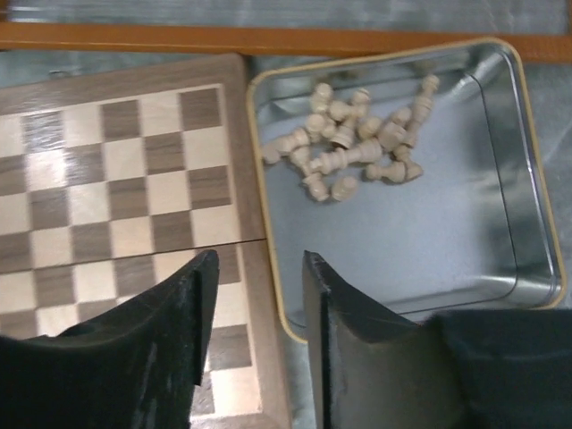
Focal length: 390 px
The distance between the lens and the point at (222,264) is 28.0 cm.
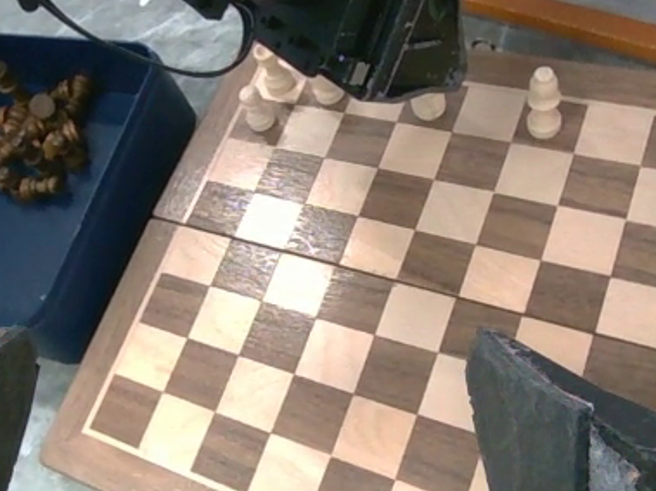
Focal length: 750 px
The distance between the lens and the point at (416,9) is 28.6 cm.
